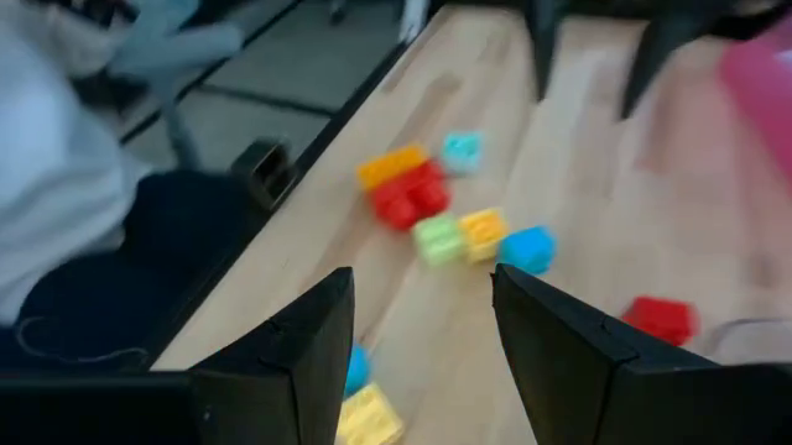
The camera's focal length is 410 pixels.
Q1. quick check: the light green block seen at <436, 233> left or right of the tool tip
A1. To center on the light green block seen at <436, 233>, the arm must translate right.

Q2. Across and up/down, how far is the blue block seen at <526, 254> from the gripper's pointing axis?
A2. The sideways and vertical offset from the gripper's axis to the blue block seen at <526, 254> is 8.0cm right and 6.4cm down.

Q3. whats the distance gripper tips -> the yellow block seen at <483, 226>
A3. The Euclidean distance from the gripper fingertips to the yellow block seen at <483, 226> is 20.8cm.

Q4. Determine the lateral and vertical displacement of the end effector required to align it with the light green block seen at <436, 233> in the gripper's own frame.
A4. To center the light green block seen at <436, 233> on the tool axis, the gripper moves 2.1cm right and 6.3cm down.

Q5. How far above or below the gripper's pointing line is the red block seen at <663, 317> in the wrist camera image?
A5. According to the wrist camera, the red block seen at <663, 317> sits relative to the claw's center line at 8.3cm down.

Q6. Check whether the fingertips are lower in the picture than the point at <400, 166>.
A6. Yes.

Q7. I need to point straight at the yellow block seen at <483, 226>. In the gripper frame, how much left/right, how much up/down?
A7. To line the gripper up with the yellow block seen at <483, 226> in its own frame, it should move 5.7cm right and 5.7cm down.

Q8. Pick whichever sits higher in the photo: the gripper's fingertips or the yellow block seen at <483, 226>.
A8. The yellow block seen at <483, 226> is higher in the photo.

